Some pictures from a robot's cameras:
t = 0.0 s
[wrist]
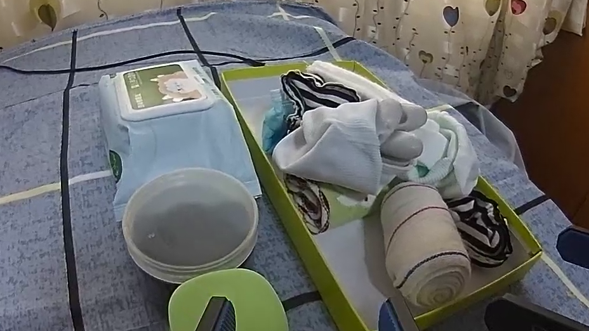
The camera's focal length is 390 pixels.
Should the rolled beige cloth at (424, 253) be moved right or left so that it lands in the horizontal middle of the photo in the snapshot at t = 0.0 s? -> Left
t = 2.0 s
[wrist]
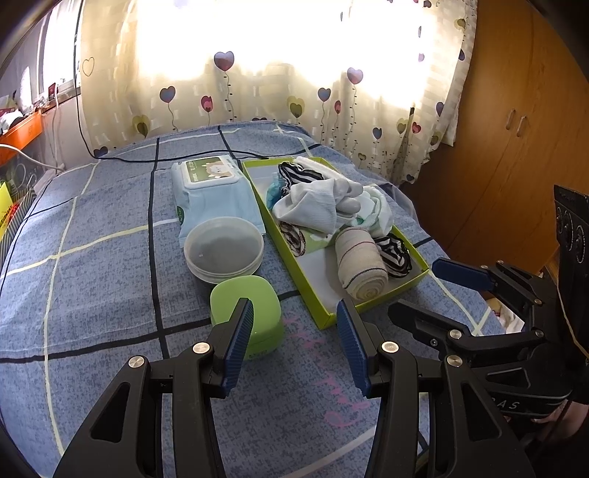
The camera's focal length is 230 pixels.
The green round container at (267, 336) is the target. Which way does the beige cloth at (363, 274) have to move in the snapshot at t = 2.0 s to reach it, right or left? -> Left
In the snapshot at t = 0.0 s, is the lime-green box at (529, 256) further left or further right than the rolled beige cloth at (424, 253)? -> Right
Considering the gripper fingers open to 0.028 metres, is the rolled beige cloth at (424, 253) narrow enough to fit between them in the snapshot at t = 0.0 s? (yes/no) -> No
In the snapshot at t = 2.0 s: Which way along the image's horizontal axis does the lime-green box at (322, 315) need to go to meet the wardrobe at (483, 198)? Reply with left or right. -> Right
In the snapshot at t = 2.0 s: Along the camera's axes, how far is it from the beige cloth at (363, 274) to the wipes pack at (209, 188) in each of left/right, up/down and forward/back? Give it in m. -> Left by 0.154 metres, up by 0.088 metres and forward by 0.028 metres
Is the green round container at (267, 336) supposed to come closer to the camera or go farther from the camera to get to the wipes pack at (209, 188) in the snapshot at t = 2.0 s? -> Farther
